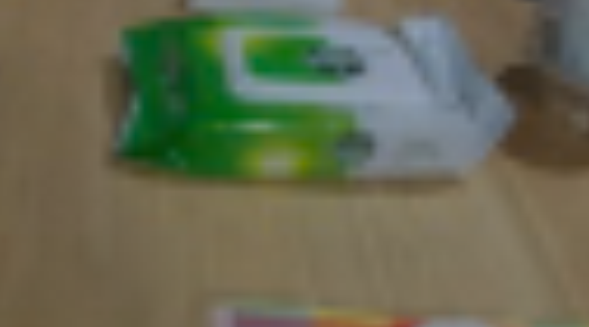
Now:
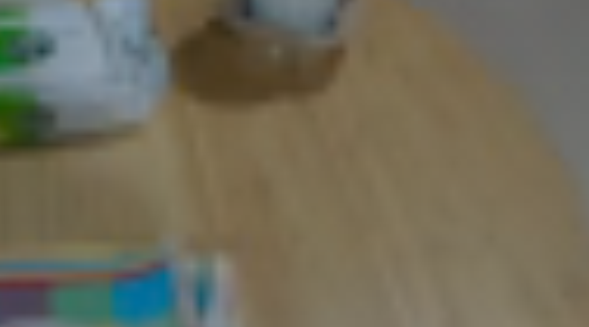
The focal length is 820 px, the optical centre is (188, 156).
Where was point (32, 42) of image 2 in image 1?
[336, 56]
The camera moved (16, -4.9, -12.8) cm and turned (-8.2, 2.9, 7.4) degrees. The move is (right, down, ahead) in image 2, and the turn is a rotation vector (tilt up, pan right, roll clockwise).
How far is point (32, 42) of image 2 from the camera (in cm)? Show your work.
Match in image 1: (336, 56)
Lens distortion: small
Corrected for the turn = (336, 56) rotated by (8.2, -2.9, -7.4) degrees = (275, -81)
Disparity in x = 275 - 32 = 243 px
Pixels from centre = 275 - 188 = 87 px
Depth = (focal length × move right - pixels from centre × move ahead) / disparity = (820 × 16 - 87 × (-12.8)) / 243 = (13120 - (-1113.6)) / 243 = 14233.6 / 243 = 58.6 cm
